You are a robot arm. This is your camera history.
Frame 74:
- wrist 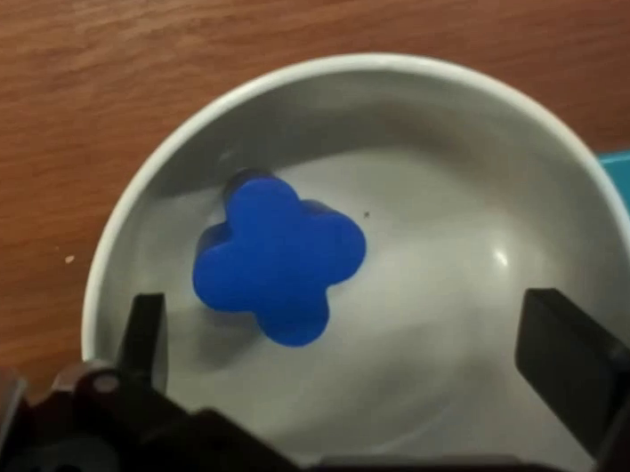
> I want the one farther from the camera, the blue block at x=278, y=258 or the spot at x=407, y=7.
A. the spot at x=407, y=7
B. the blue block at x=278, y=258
A
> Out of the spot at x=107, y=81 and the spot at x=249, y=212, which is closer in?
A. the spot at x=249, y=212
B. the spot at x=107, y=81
A
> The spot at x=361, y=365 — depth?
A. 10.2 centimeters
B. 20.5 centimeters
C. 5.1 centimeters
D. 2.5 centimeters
B
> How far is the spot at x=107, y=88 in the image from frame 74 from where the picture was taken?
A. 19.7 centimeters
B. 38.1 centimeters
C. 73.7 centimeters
A
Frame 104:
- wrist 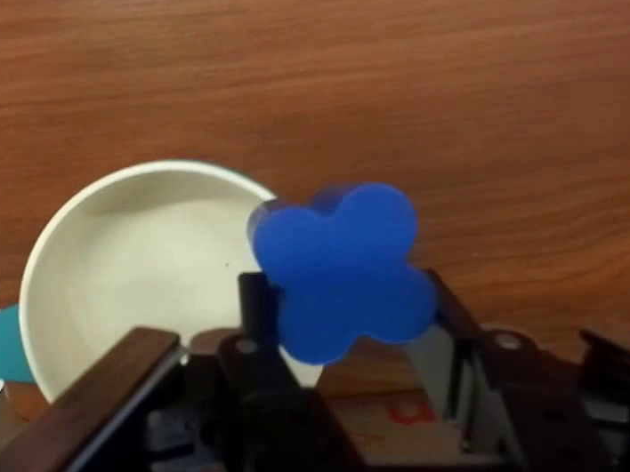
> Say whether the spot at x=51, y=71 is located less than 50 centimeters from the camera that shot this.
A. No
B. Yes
B
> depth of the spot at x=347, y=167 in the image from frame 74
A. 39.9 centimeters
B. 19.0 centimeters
B
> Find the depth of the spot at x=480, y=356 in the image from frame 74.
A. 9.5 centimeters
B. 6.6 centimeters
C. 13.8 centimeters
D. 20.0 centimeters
D
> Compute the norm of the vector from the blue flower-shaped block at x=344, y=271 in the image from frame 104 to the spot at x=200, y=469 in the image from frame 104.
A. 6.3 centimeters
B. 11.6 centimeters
A
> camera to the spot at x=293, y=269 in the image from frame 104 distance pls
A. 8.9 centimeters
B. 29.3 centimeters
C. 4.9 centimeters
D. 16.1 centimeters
D
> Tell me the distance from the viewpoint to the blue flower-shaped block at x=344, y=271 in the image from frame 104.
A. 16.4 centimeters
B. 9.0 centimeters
A
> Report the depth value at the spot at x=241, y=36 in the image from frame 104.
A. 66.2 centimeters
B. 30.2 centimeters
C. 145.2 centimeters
B
